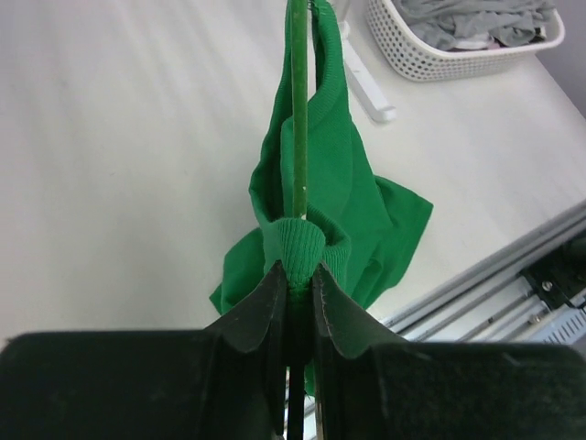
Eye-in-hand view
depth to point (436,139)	0.579 metres.
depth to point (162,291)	0.401 metres.
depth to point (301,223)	0.127 metres.
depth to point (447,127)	0.594 metres.
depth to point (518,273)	0.526 metres.
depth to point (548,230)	0.570 metres.
